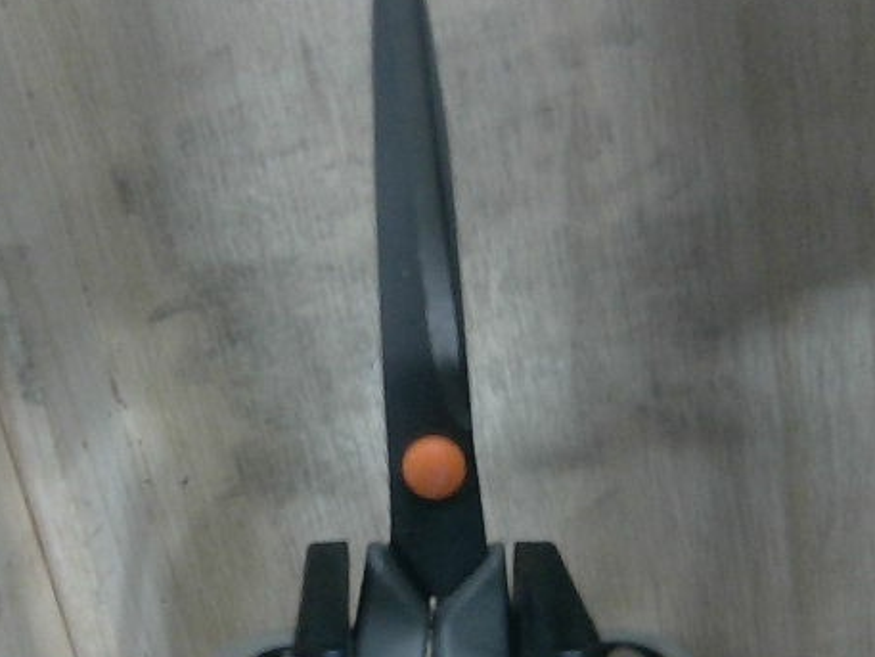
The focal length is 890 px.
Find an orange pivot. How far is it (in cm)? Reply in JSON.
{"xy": [435, 462], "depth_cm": 13.8}
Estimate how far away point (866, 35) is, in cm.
20.0
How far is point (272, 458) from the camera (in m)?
0.217
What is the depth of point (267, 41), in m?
0.203
